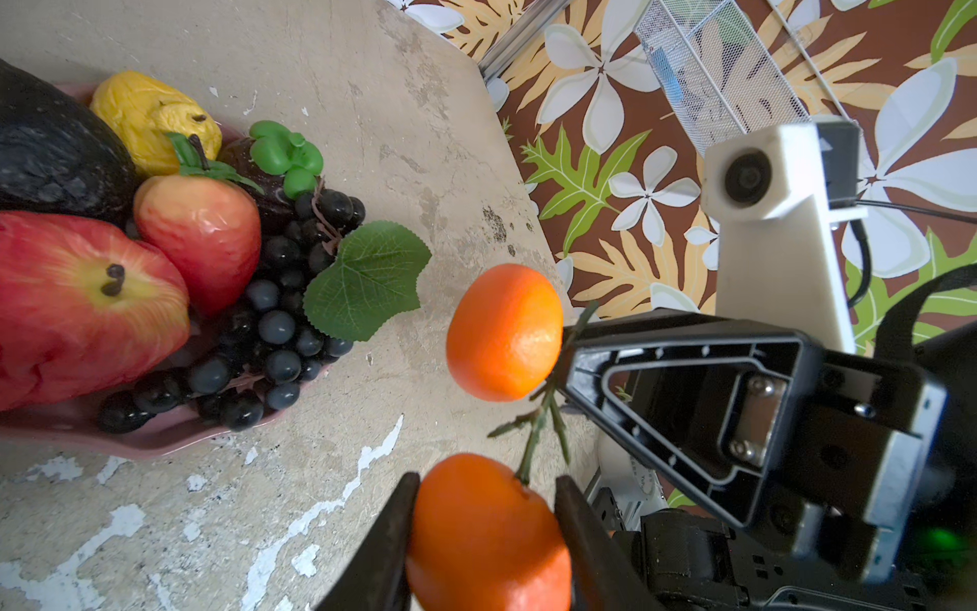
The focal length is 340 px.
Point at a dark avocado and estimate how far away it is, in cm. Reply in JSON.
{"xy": [86, 179], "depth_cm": 14.7}
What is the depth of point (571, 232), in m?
0.689
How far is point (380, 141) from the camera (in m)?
0.384
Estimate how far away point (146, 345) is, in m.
0.137
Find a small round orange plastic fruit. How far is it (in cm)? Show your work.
Position in the image: (486, 550)
Opposite edges: (411, 532), (560, 532)
Apparent size = 560 − 411 = 149 px
Real size ≈ 3.3 cm
Depth = focal length × real size / apparent size = 340 × 3.3 / 149 = 7.5 cm
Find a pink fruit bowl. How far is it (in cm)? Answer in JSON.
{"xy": [174, 423], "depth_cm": 17.8}
